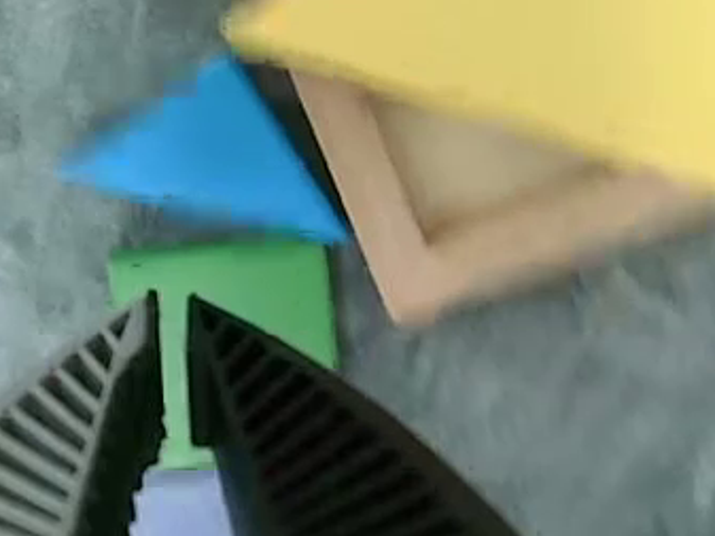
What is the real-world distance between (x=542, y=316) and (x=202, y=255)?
5.8 centimetres

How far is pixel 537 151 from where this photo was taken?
0.157m

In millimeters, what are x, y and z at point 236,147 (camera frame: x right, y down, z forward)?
(-19, -19, 149)

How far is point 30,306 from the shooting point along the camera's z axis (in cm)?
16.2

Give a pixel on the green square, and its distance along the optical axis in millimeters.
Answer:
[262, 301], 152 millimeters

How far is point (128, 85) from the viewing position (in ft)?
0.505

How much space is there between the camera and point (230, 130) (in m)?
0.149

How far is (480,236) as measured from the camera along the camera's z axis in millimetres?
154

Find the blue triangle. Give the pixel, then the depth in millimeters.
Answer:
[202, 147], 148 millimeters

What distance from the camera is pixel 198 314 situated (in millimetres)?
124

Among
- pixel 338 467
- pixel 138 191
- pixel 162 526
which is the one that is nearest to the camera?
pixel 338 467

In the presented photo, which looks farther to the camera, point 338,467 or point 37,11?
point 37,11

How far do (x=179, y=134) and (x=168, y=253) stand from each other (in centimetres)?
1.9

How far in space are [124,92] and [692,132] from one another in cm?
8.9

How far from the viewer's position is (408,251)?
155 mm

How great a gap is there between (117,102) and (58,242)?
0.086ft

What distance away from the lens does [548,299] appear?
0.542ft

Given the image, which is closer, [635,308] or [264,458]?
[264,458]

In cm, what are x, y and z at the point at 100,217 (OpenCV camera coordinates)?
(-4.3, -0.9, 15.9)
